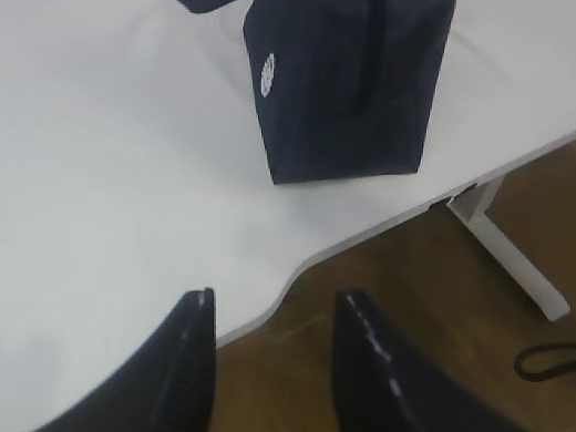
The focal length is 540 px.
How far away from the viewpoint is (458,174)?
467mm

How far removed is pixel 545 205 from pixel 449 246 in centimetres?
27.9

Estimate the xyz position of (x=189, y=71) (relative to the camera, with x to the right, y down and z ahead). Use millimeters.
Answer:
(-99, -146, 540)

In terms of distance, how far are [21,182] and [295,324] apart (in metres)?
0.777

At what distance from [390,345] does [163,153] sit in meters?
0.413

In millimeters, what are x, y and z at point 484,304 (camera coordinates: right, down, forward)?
(417, 186, 1197)

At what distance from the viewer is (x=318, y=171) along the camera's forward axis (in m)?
0.436

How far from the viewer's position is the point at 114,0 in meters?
0.607

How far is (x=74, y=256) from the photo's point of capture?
0.421 metres

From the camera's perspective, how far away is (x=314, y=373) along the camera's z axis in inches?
43.36

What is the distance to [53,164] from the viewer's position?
47.1 cm

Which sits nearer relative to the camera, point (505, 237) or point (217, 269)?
point (217, 269)

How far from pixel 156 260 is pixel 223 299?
0.205 ft

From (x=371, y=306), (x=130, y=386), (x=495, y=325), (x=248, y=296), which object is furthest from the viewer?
(x=495, y=325)

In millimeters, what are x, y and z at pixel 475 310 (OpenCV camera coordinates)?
(395, 198, 1187)

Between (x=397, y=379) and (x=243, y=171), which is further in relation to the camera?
(x=243, y=171)

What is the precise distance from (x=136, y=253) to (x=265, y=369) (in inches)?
29.00

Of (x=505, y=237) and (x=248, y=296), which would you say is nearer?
(x=248, y=296)

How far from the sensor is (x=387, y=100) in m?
0.382

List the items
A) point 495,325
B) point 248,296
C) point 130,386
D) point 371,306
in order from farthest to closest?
1. point 495,325
2. point 248,296
3. point 371,306
4. point 130,386

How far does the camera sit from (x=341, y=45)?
13.41 inches

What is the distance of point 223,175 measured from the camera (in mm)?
466

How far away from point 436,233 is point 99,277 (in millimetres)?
1004
